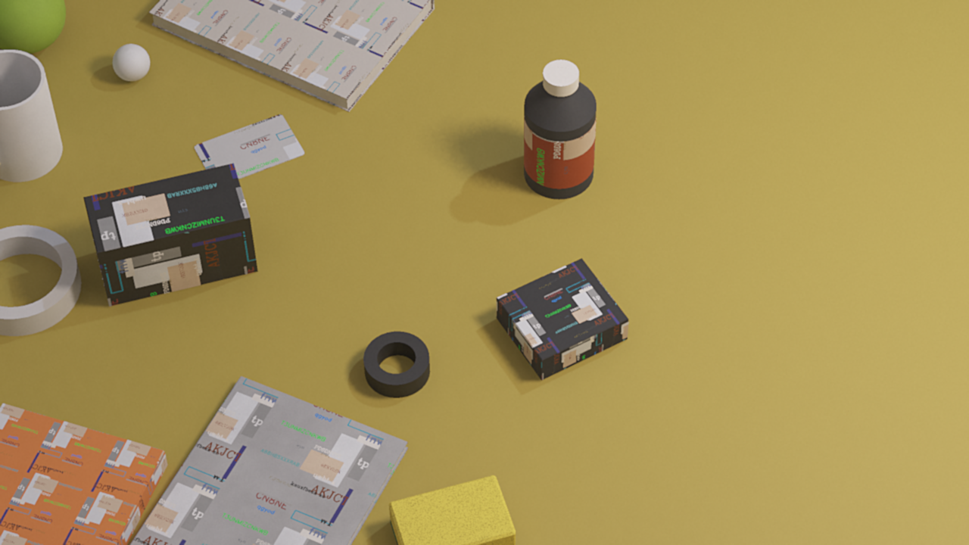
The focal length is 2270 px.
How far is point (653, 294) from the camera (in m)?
1.928
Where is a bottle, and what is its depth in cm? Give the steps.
Position in the image: (559, 133)
Edges: (524, 129), (595, 129)
Size in the image = 595 - 524 = 71 px
Physical size ~ 6.1 cm
Distance from the camera = focal length * physical size / size in the image = 2270 * 6.1 / 71 = 195.0 cm
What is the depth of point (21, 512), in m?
1.778
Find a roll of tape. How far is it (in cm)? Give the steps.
Position in the image: (398, 381)
Edges: (396, 331), (396, 397)
Size in the image = 397 - 331 = 66 px
Physical size ~ 5.7 cm
Distance from the camera = focal length * physical size / size in the image = 2270 * 5.7 / 66 = 196.0 cm
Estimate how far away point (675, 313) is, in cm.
191.6
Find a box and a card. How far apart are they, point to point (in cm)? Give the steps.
Box: pixel (562, 319), depth ~ 187.6 cm
Card: pixel (252, 147), depth ~ 203.4 cm
Offset in the image plane ~ 31.1 cm
Depth offset = 203.4 - 187.6 = 15.8 cm
Total distance = sqrt(offset in the image plane**2 + depth offset**2) = sqrt(31.1**2 + 15.8**2) = 34.9 cm
